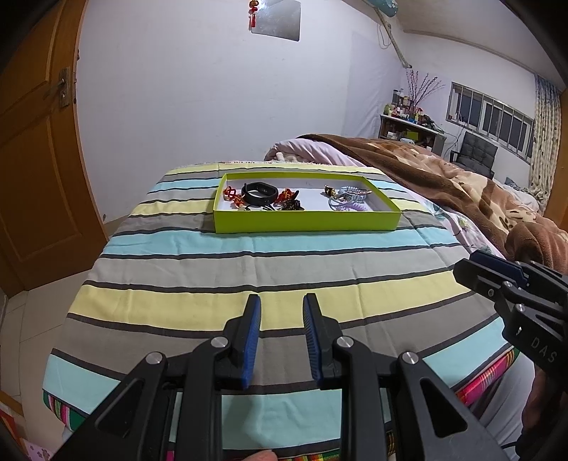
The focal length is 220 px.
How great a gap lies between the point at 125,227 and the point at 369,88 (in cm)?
239.7

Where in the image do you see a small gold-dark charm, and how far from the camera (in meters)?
[330, 192], 0.386 meters

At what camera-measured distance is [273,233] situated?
11.49 inches

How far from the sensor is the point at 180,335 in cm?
16.2

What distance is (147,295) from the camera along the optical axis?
0.192 meters

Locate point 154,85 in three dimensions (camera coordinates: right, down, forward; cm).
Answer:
(-69.3, -87.2, 81.3)

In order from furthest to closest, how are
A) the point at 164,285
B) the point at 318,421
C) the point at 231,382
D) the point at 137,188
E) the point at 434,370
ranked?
the point at 137,188 → the point at 164,285 → the point at 434,370 → the point at 318,421 → the point at 231,382

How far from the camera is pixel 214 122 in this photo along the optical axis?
1.163 m

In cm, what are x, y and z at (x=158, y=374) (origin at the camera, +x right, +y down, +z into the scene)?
(-4.0, 4.3, 5.4)

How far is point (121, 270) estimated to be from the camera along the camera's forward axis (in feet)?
0.701

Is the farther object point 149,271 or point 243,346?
point 149,271

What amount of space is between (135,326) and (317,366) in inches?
6.97

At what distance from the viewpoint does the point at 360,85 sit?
1602 mm

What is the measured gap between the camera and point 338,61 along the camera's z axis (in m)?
1.330

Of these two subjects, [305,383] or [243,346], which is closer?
[243,346]

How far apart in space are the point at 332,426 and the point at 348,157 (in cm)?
77.1

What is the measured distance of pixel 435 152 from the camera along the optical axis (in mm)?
1741

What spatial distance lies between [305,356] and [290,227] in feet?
0.568
